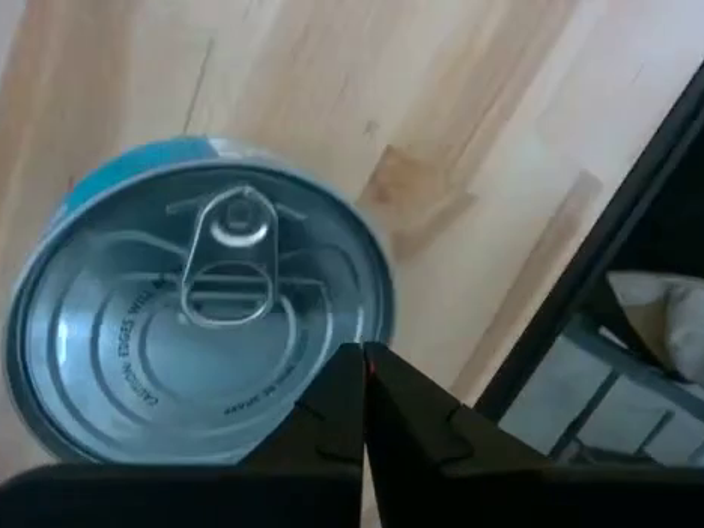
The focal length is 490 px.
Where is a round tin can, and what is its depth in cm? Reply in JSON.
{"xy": [205, 277], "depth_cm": 10.1}
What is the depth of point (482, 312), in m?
0.182
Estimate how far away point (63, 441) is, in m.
0.103
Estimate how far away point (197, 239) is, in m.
0.097
